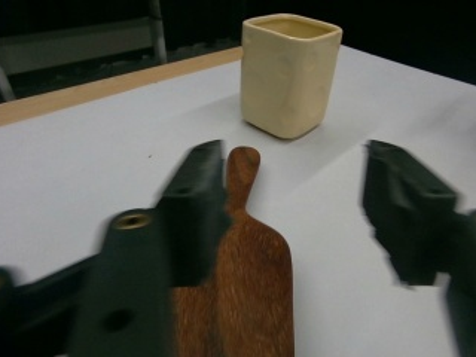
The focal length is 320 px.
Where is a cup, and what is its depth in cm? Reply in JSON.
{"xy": [290, 42], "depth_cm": 28.7}
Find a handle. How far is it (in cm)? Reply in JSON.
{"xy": [244, 158], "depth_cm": 28.4}
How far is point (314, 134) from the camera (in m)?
0.38
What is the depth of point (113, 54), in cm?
161.5
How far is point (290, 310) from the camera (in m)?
0.17
